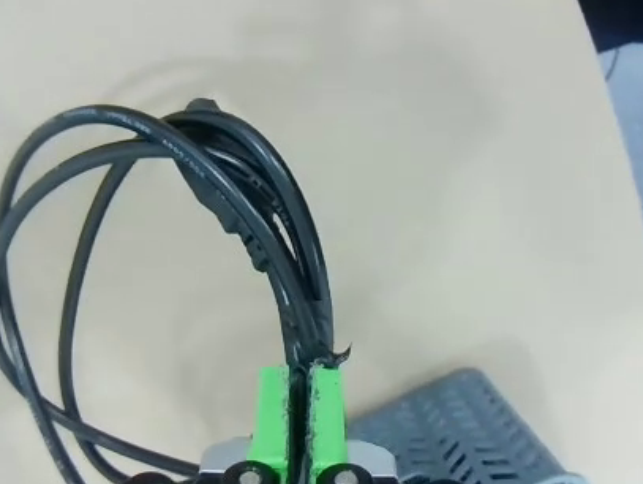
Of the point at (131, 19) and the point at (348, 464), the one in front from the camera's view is the point at (348, 464).
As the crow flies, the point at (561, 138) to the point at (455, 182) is 71 mm.
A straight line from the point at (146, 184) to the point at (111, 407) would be 147 mm long.
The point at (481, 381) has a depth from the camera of 342 mm.
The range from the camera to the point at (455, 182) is 320 mm.
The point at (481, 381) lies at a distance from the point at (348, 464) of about 259 mm.
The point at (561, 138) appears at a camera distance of 317 mm.
